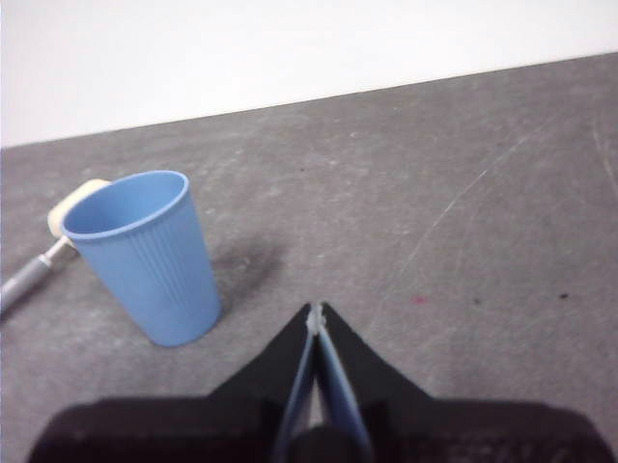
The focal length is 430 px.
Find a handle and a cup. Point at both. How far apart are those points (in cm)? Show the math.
Handle: at (35, 270), depth ≈ 41.1 cm
Cup: at (136, 231), depth ≈ 25.0 cm
Difference across the image ≈ 16.6 cm
Depth difference = 41.1 - 25.0 = 16.1 cm
Total distance = √(difference across the image² + depth difference²) = √(16.6² + 16.1²) = 23.1 cm
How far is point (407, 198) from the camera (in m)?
0.414
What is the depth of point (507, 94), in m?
0.579
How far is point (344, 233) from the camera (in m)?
0.388
